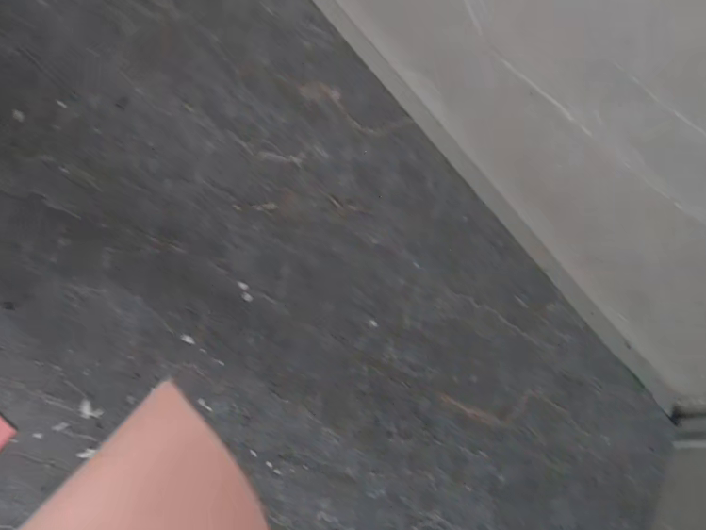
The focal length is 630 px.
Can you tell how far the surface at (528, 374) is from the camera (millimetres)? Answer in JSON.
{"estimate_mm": 576}
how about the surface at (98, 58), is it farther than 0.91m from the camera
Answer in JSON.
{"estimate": false}
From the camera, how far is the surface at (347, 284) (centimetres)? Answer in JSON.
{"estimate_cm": 47.2}
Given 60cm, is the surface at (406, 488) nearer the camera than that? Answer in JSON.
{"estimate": true}
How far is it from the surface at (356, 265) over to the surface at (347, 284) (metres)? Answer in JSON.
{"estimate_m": 0.017}
